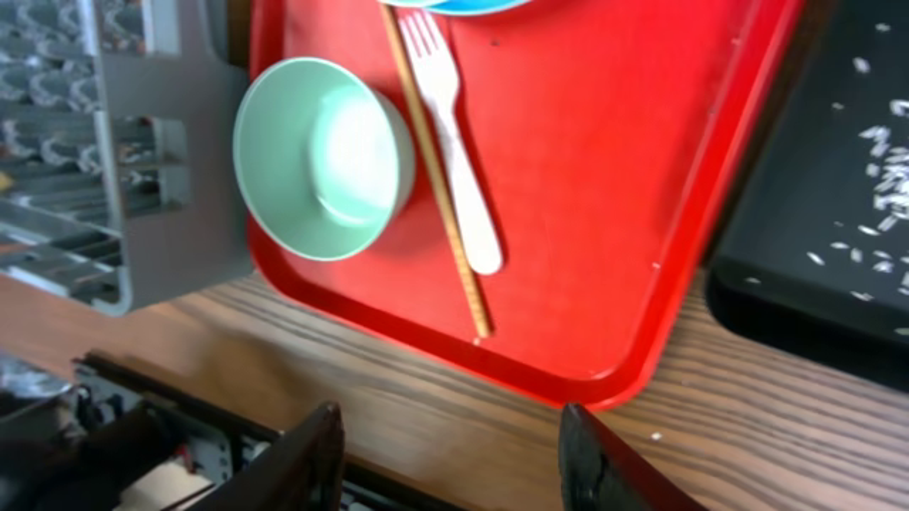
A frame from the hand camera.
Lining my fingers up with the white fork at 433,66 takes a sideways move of 1.1 centimetres to the left.
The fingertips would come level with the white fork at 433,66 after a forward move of 22.0 centimetres.
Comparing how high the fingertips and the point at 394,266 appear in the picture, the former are lower.
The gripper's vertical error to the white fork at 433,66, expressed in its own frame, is 6.0 centimetres up.
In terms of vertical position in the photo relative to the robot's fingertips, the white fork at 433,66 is further up.
